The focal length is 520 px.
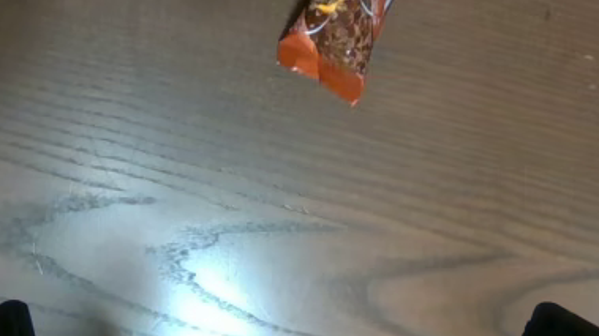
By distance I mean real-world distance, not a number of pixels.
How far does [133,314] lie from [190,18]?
0.565 ft

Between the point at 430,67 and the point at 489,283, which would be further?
the point at 489,283

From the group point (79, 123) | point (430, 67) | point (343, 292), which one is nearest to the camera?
point (79, 123)

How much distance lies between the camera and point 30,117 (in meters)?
0.26

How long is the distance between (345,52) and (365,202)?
95 mm

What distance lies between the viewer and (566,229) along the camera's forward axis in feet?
1.11

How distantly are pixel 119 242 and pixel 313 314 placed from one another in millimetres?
125

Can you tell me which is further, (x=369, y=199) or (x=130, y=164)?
(x=369, y=199)

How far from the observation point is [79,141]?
264 mm

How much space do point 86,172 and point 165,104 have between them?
0.06 m

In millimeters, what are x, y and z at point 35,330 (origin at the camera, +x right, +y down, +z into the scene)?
(-151, 93, 289)

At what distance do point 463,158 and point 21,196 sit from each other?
0.25m

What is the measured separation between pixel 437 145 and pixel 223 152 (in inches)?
4.90

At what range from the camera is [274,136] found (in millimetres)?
284

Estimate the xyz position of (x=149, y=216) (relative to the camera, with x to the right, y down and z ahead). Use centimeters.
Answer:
(-8.4, 2.7, 28.3)

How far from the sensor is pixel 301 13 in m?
0.27

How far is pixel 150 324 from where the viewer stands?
0.30 meters

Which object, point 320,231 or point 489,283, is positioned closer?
point 320,231

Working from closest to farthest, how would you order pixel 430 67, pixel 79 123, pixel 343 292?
pixel 79 123
pixel 430 67
pixel 343 292

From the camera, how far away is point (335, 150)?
0.962 ft

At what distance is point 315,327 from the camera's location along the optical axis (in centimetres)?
32.3

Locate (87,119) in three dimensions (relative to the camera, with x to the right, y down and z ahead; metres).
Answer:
(-0.111, -0.026, 0.262)

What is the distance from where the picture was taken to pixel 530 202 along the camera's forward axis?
12.89 inches
